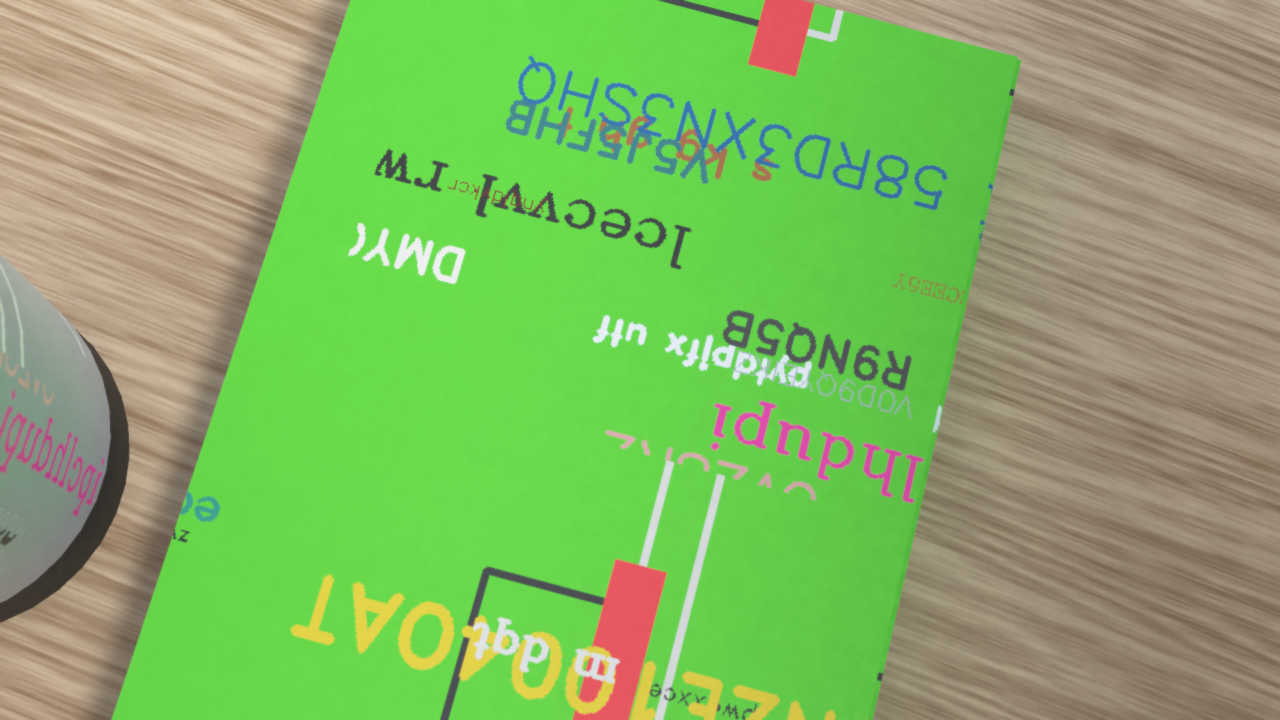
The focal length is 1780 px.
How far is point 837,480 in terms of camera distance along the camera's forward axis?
31.2cm

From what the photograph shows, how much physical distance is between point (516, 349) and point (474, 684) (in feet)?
0.193

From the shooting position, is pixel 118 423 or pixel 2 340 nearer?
pixel 2 340

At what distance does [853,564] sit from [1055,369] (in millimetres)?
62

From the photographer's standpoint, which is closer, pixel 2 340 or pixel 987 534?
pixel 2 340

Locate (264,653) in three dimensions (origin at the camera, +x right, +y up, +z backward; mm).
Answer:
(-64, -50, -301)

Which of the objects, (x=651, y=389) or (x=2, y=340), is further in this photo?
(x=651, y=389)

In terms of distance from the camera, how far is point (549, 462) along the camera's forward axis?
311 millimetres

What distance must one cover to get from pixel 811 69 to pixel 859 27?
0.013 metres

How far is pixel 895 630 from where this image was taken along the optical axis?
1.069 ft

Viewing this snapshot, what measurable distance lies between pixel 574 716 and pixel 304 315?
0.279ft

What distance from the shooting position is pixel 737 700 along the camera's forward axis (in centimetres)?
30.2

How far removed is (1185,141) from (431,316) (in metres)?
0.154

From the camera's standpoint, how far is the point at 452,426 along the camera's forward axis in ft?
1.022

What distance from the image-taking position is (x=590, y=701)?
0.301 metres

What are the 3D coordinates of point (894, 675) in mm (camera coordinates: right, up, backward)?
(46, -58, -324)

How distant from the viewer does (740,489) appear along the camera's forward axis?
0.311 meters

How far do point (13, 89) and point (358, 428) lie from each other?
102 millimetres

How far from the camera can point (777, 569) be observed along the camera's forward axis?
1.011 feet

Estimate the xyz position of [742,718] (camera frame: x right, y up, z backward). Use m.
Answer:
(0.017, -0.061, -0.302)

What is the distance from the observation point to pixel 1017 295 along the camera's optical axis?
0.343 m
